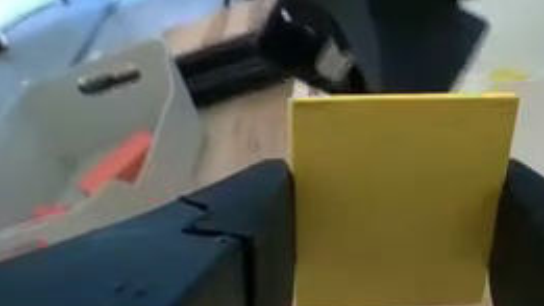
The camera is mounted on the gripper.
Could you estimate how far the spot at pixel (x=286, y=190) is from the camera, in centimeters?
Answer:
9.6cm
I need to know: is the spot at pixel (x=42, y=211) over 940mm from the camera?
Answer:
no
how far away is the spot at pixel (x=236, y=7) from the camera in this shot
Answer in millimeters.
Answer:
728mm
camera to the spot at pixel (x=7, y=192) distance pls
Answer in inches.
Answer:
20.6in
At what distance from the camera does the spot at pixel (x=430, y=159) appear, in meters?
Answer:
0.095m
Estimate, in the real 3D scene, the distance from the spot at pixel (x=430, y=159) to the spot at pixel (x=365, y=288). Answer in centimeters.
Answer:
2.4cm
